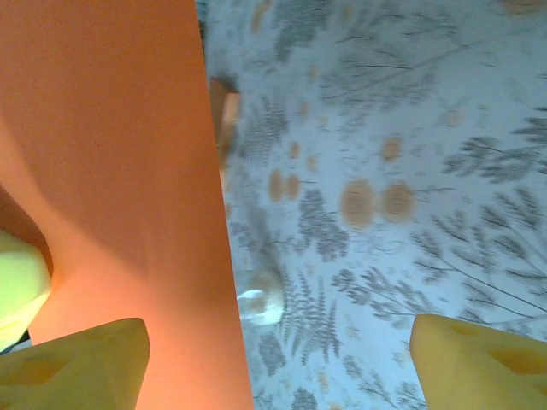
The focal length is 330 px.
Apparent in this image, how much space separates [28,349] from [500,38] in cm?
22.7

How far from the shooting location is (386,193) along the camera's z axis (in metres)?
0.238

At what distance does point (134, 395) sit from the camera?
0.086 m

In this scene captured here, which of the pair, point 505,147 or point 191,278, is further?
point 505,147

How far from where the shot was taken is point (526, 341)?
0.235 feet

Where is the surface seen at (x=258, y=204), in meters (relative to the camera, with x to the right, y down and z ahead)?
(-0.023, 0.000, 0.443)

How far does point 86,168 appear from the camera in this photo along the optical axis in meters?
0.108

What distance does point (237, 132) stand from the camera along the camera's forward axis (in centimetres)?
51.7

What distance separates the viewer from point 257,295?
1.240 ft

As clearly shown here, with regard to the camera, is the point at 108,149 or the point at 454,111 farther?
the point at 454,111

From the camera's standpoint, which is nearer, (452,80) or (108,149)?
(108,149)

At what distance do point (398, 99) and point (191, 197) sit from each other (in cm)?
17.4

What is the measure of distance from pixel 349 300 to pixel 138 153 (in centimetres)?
21.7

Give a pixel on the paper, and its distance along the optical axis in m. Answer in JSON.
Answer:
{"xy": [111, 170], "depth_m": 0.110}

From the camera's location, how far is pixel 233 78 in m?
0.535

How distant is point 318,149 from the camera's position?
1.040 feet

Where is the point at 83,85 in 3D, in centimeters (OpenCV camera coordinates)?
(-6.0, -3.7, 10.3)

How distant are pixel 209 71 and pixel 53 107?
2.010 ft
